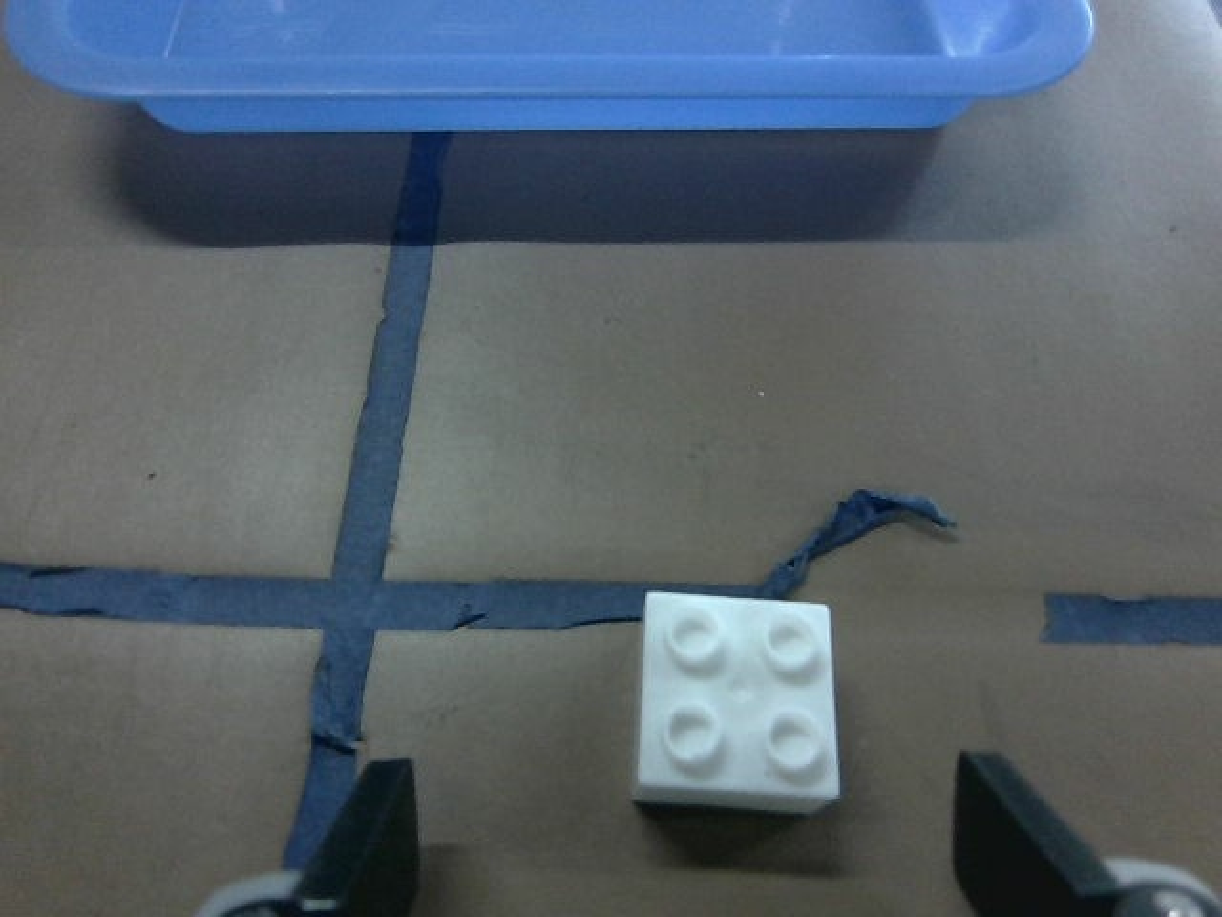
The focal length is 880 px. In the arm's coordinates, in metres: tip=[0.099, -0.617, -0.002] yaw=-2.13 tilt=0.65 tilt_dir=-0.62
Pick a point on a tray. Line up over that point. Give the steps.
Tray: pixel (210, 65)
Where the gripper would land: (682, 784)
Gap right in the image ≈ -0.104 m
Gap up in the image ≈ 0.145 m
Image right, in the arm's axes = (cos(yaw), sin(yaw)) = (cos(-2.13), sin(-2.13)) = (-0.531, -0.848)
Image up, in the arm's axes = (-sin(yaw), cos(yaw)) = (0.848, -0.531)
Move = gap right · image right + gap up · image up = -0.104 · (-0.531, -0.848) + 0.145 · (0.848, -0.531) = (0.178, 0.011) m
New position = tip + move = (0.099, -0.617) + (0.178, 0.011) = (0.277, -0.606) m
Length of the move = √(0.178² + 0.011²) = 0.178 m
Lined up already (within 0.02 m)? 0.178 ≥ 0.02, so no
